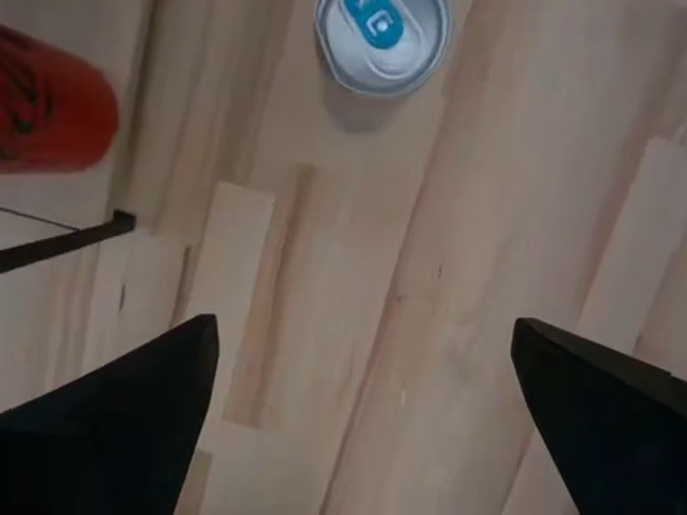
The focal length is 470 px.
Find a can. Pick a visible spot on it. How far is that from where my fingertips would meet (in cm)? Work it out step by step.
Where the fingertips would meet: at (378, 342), depth ≈ 11.0 cm
Can: at (384, 36), depth ≈ 17.3 cm
Forward = object depth − fingertip depth = 17.3 − 11.0 = 6.3 cm
Right of the fingertips ≈ 0.8 cm
Down from the fingertips ≈ -10.4 cm
Distance = √(forward² + right² + down²) = √(6.3² + 0.8² + (-10.4)²) = 12.2 cm
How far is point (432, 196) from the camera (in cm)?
31.6
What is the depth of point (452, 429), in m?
0.351
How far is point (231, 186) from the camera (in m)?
0.316
